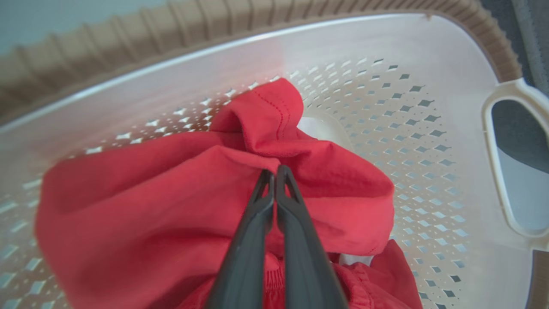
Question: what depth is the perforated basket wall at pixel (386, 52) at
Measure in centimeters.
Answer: The perforated basket wall at pixel (386, 52) sits about 14.2 cm away.

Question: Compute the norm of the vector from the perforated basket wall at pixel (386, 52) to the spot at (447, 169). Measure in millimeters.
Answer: 107 mm

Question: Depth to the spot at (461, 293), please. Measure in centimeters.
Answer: About 15.3 cm.

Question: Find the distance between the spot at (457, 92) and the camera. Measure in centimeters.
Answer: Somewhere near 13.9 cm.

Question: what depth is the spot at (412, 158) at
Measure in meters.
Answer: Estimated at 0.187 m.

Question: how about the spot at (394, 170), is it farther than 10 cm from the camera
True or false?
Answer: true

